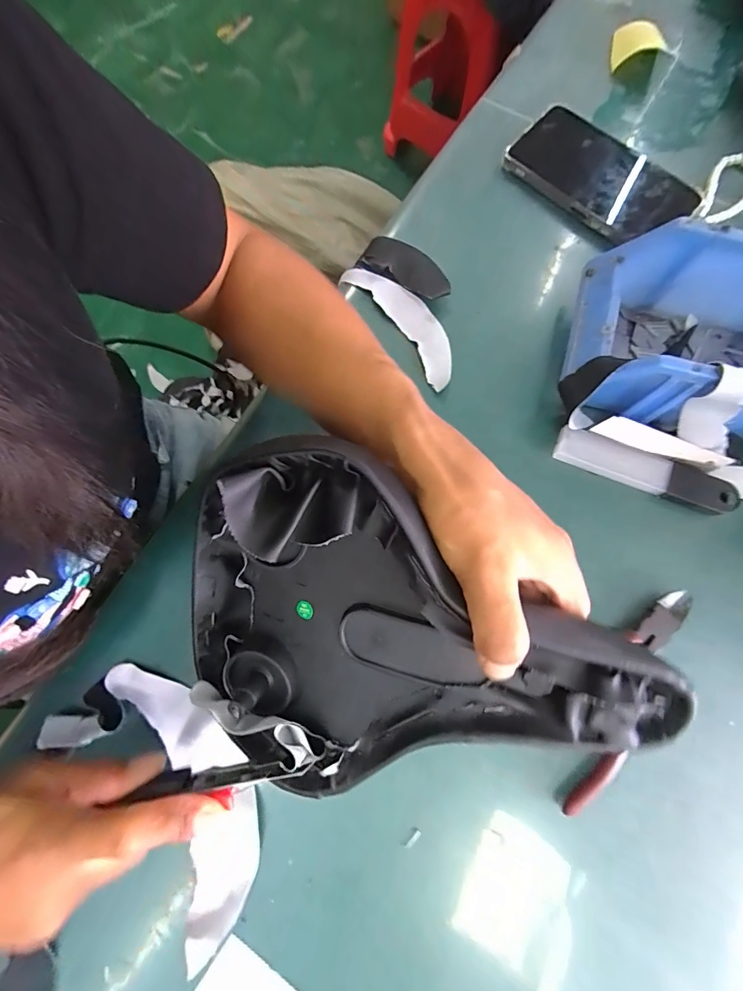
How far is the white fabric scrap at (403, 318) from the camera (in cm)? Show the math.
Edges: (349, 269), (450, 382)
Actual size ≈ 12.4 cm
Size in pixels = √((450 - 349)² + (382 - 269)²) = 152 px
Focal length ≈ 410 px
Distance from the camera = focal length · actual size / size in pixels = 410 · 12.4 / 152 = 33.4 cm
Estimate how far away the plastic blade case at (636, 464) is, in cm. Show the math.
Edges: (553, 450), (742, 494)
Actual size ≈ 14.3 cm
Size in pixels = √((742 - 553)² + (494 - 450)²) = 194 px
Distance from the camera = focal length · actual size / size in pixels = 410 · 14.3 / 194 = 30.2 cm
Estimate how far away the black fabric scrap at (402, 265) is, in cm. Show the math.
Edges: (364, 249), (450, 292)
Actual size ≈ 8.0 cm
Size in pixels = √((450 - 364)² + (292 - 249)²) = 96 px
Distance from the camera = focal length · actual size / size in pixels = 410 · 8.0 / 96 = 34.2 cm
